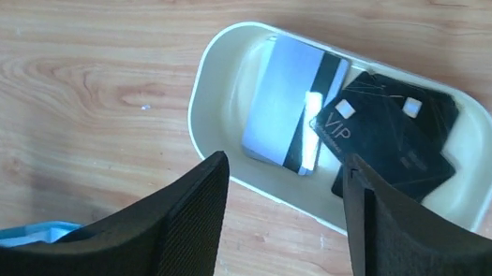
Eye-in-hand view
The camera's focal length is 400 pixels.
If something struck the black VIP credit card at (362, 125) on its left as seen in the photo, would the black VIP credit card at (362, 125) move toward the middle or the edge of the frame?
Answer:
the edge
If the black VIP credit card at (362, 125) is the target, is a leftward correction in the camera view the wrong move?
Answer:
yes
